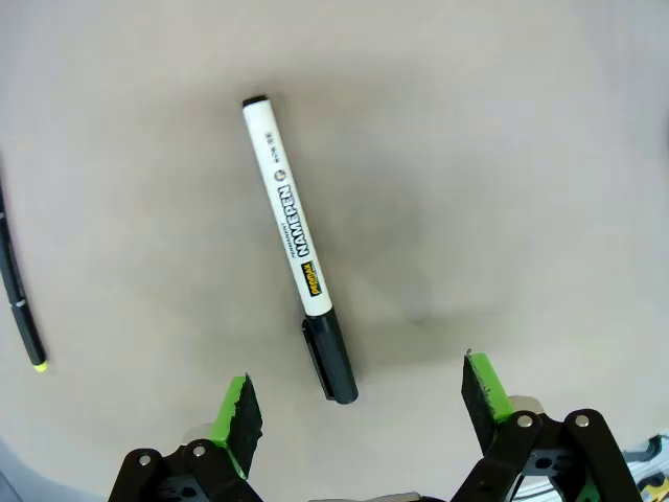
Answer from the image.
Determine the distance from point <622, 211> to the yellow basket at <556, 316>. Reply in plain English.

I can't spot any yellow basket.

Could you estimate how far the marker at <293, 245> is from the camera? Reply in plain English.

That's 14.7 centimeters.

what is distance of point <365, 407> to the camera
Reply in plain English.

I'd say 18.5 centimeters.

